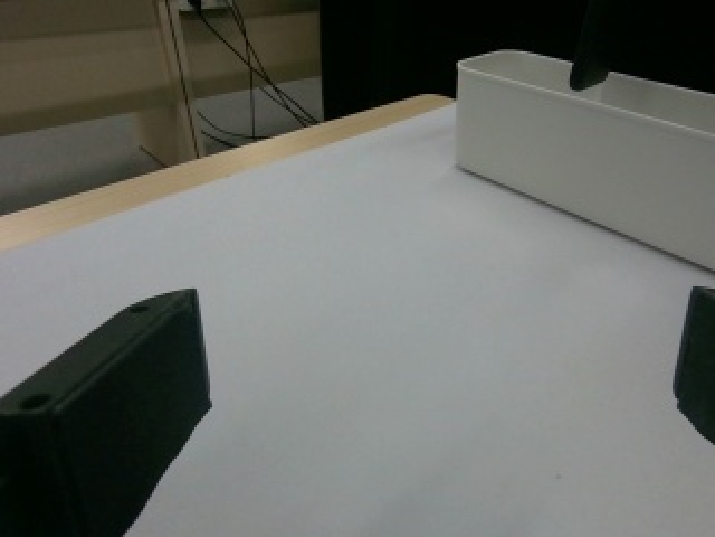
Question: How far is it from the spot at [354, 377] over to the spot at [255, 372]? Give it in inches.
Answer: Looks like 2 in.

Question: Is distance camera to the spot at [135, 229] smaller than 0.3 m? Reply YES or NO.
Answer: NO

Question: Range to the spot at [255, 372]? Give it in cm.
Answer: The depth is 26 cm.

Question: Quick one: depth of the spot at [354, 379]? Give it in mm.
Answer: Somewhere near 251 mm.

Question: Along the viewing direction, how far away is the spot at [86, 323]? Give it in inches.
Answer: Approximately 11 in.

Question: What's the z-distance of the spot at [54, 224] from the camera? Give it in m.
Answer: It's 0.41 m away.

